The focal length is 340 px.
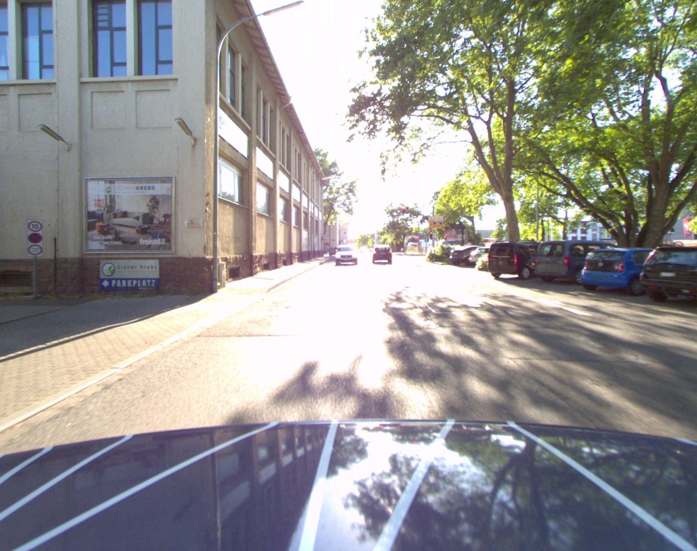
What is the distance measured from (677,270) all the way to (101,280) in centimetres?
1640

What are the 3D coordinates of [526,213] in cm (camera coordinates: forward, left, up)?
(4768, -2430, 872)

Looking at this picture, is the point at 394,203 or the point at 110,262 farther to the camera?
the point at 394,203

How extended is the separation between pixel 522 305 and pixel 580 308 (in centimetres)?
145

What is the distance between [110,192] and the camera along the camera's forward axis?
10582 mm

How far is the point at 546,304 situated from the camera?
1001cm

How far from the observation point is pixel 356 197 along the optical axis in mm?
71241

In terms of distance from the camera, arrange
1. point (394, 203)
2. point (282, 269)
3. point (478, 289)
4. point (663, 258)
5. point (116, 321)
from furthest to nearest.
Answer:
point (394, 203) > point (282, 269) > point (478, 289) > point (663, 258) > point (116, 321)

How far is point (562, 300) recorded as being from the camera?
1082cm

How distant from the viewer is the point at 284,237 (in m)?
23.6

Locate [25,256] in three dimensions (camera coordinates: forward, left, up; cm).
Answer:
(1040, 1025, 63)

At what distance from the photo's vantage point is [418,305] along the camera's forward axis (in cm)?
966

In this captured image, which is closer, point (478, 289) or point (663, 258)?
point (663, 258)

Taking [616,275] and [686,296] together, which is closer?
[686,296]

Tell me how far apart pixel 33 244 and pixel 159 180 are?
178 inches

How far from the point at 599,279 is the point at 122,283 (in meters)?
15.4

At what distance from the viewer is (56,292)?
10.8 m

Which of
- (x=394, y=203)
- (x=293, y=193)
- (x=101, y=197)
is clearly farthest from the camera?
(x=394, y=203)

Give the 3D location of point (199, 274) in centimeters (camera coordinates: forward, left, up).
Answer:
(1058, 471, 4)

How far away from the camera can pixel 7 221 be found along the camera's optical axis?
1079 cm

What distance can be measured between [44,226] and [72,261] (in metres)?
1.55

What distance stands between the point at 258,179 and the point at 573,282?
47.9ft

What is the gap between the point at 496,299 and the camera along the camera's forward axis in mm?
10930
